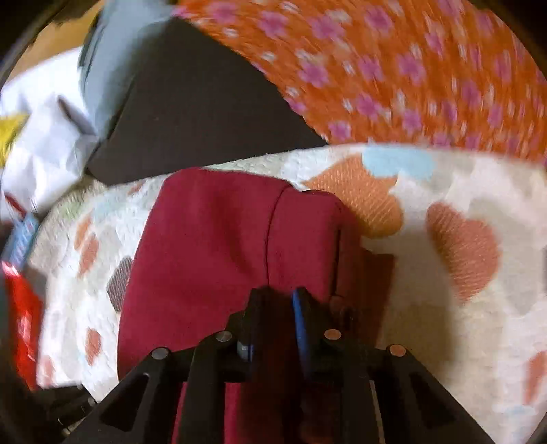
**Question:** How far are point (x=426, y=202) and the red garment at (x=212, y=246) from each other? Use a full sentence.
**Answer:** A straight line from point (x=426, y=202) to the red garment at (x=212, y=246) would be 7.6 inches long.

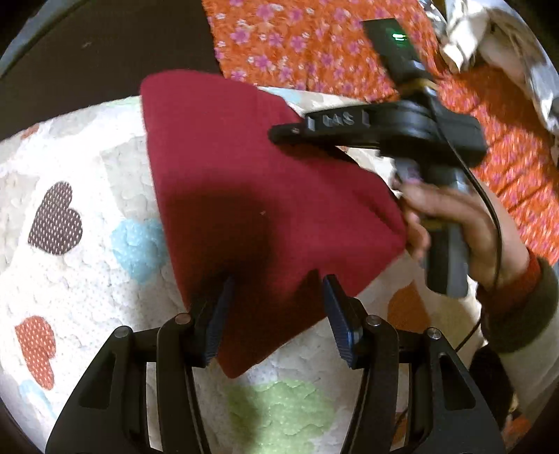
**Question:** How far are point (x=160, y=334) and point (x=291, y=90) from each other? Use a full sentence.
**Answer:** A straight line from point (x=160, y=334) to point (x=291, y=90) would be 17.5 inches long.

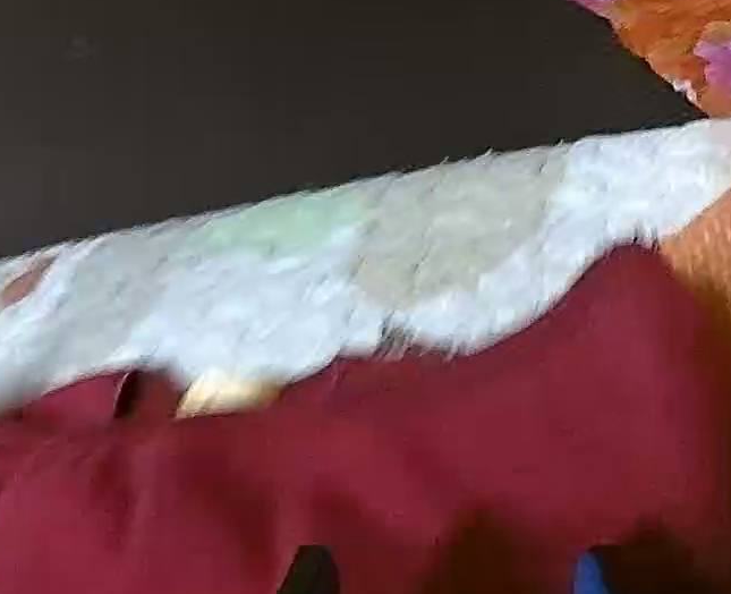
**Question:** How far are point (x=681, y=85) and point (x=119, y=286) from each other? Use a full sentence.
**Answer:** A straight line from point (x=681, y=85) to point (x=119, y=286) would be 10.5 inches long.

